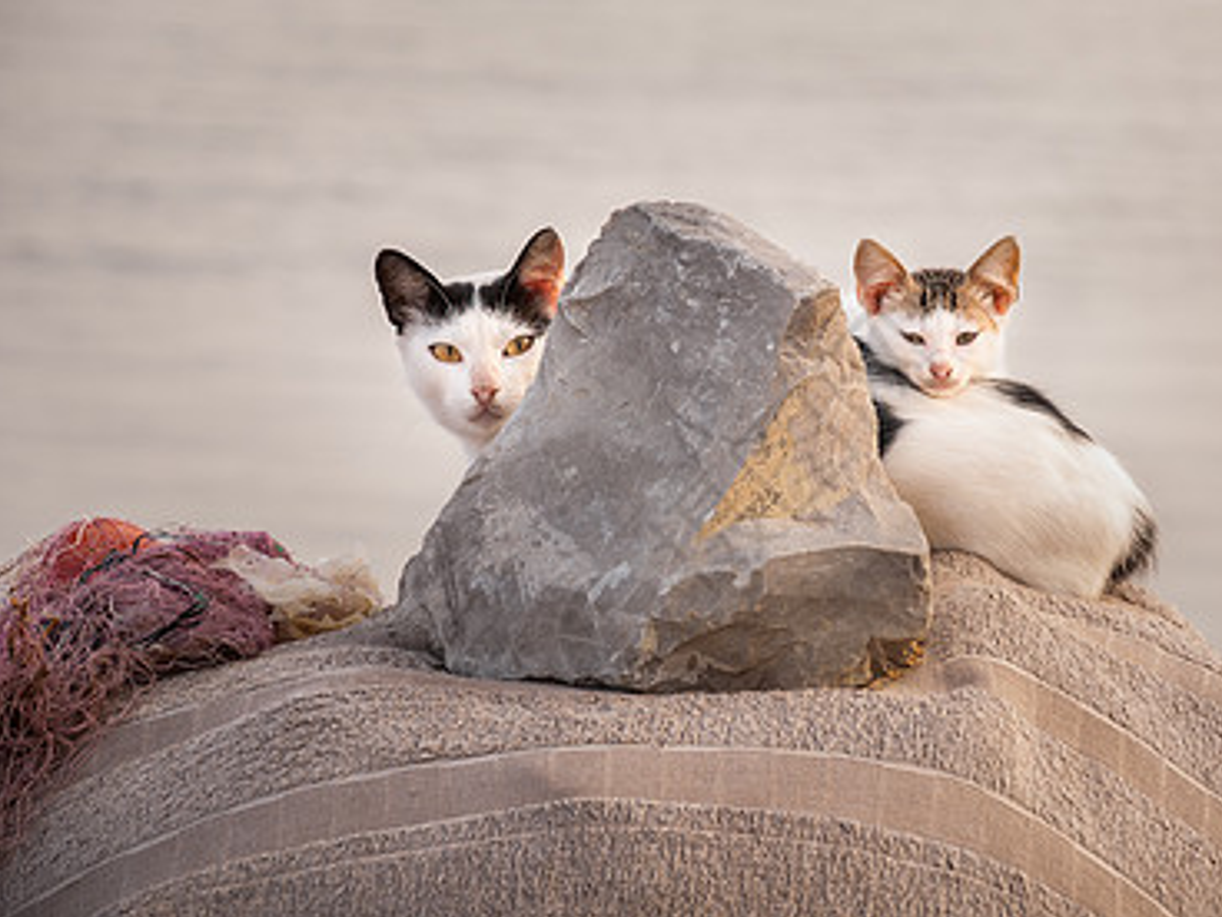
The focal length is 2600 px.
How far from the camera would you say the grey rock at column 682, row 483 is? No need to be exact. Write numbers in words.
One hundred fifty centimetres.
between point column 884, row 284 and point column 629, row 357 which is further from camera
Point column 884, row 284.
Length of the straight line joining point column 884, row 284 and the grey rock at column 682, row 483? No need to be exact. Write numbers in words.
Forty-five centimetres.
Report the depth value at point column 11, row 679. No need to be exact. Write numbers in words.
One hundred fifty-three centimetres.
